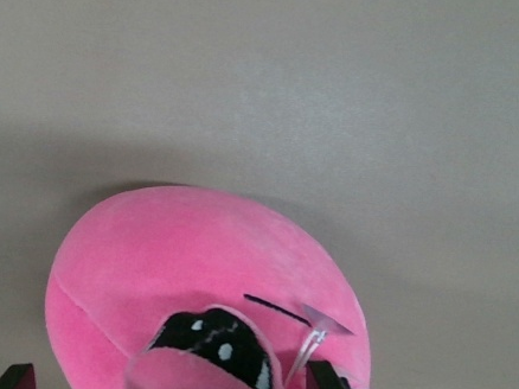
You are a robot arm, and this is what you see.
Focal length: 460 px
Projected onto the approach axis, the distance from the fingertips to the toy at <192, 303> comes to 2 cm.
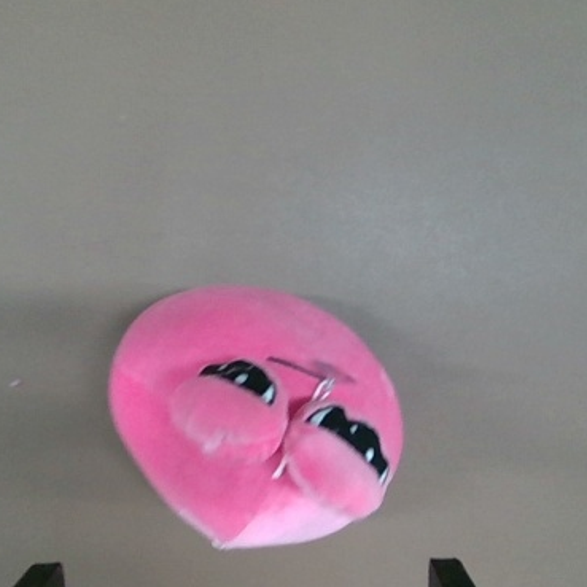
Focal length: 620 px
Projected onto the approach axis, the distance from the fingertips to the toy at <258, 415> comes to 12 cm.
